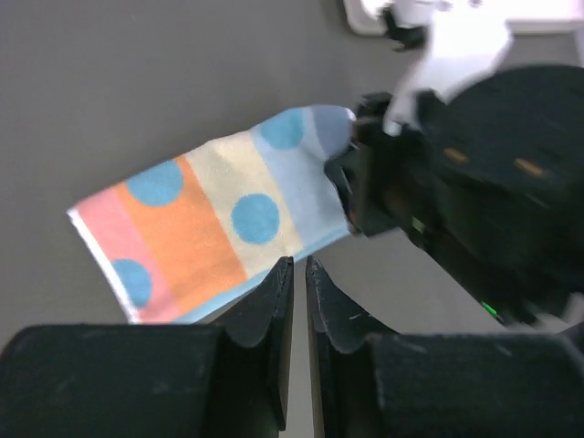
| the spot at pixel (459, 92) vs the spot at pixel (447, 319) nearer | The spot at pixel (459, 92). |
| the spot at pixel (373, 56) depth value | 385mm. |
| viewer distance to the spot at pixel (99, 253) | 279mm. |
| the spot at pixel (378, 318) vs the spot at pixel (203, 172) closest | The spot at pixel (203, 172). |
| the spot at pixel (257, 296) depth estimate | 99mm. |
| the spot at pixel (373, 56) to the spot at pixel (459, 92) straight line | 291mm. |
